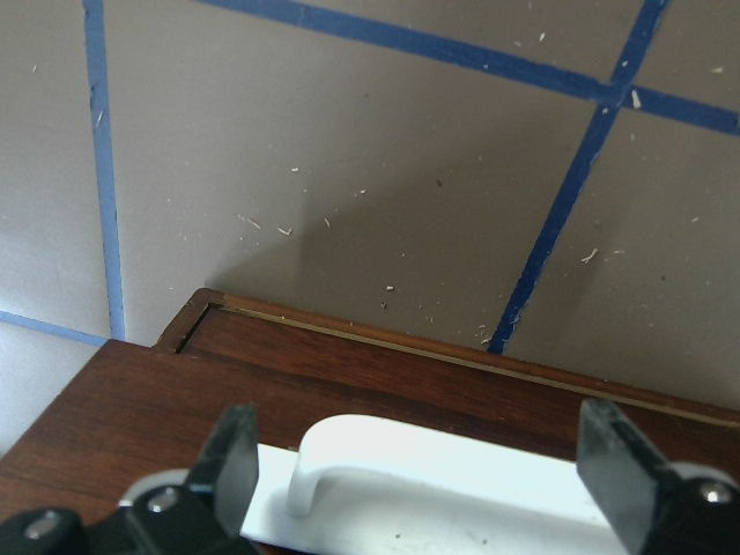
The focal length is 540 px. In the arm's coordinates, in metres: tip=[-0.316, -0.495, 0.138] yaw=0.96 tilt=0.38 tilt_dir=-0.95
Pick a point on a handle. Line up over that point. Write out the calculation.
Handle: pixel (393, 457)
Going straight down, the gripper lands at: (442, 206)
Error right in the image ≈ -0.007 m
Error up in the image ≈ -0.020 m
Image right, in the arm's axes = (cos(yaw), sin(yaw)) = (cos(0.96), sin(0.96)) = (0.574, 0.819)
Image up, in the arm's axes = (-sin(yaw), cos(yaw)) = (-0.819, 0.574)
Move = error right × image right + error up × image up = -0.007 × (0.574, 0.819) + (-0.020) × (-0.819, 0.574) = (0.012, -0.017) m
New position = tip + move = (-0.316, -0.495) + (0.012, -0.017) = (-0.304, -0.512) m
Distance to move = √(0.012² + (-0.017)²) = 0.021 m
Already lined up (within 0.02 m)? 0.021 ≥ 0.02, so no
